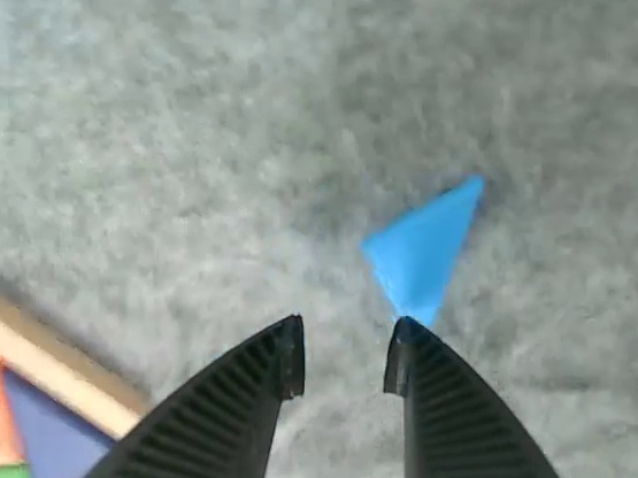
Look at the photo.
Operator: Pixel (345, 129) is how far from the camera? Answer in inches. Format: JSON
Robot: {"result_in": 5.4}
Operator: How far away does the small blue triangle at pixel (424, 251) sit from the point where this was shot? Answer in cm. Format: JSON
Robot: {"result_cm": 13.7}
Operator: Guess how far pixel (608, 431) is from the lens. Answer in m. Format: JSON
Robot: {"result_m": 0.147}
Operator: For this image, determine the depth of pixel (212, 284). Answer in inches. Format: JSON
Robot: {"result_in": 6.0}
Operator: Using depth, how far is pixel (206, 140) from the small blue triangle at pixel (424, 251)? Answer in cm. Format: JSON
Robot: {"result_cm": 6.6}
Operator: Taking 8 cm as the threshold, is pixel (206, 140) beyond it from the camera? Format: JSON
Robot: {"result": true}
